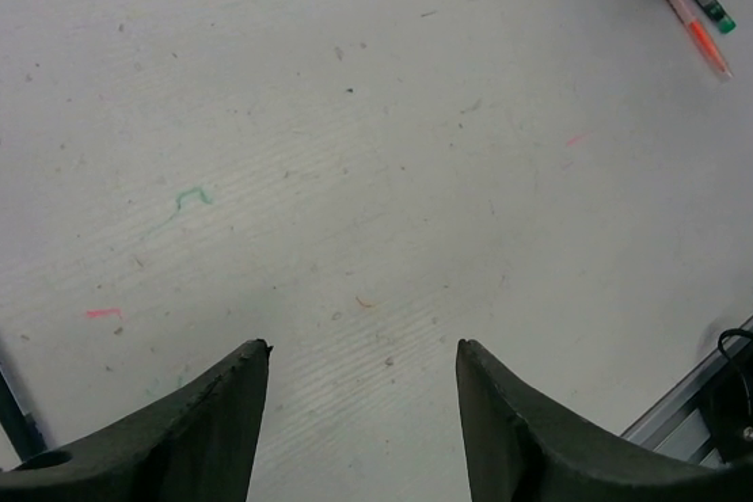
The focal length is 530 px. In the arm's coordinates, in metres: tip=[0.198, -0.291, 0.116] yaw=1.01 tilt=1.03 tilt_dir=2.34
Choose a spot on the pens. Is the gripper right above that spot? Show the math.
Pens: at (695, 26)
Going straight down, the gripper lands at: (294, 345)
Error right in the picture ≈ 0.290 m
Error up in the picture ≈ 0.230 m
Picture right, in the arm's axes = (cos(yaw), sin(yaw)) = (cos(1.01), sin(1.01)) = (0.532, 0.847)
Picture up, in the arm's axes = (-sin(yaw), cos(yaw)) = (-0.847, 0.532)
Move = error right × picture right + error up × picture up = 0.290 × (0.532, 0.847) + 0.230 × (-0.847, 0.532) = (-0.041, 0.368) m
Target = tip + move = (0.198, -0.291) + (-0.041, 0.368) = (0.157, 0.077) m
Length of the move = √((-0.041)² + 0.368²) = 0.370 m
Lined up (within 0.02 m)? 0.370 ≥ 0.02, so no
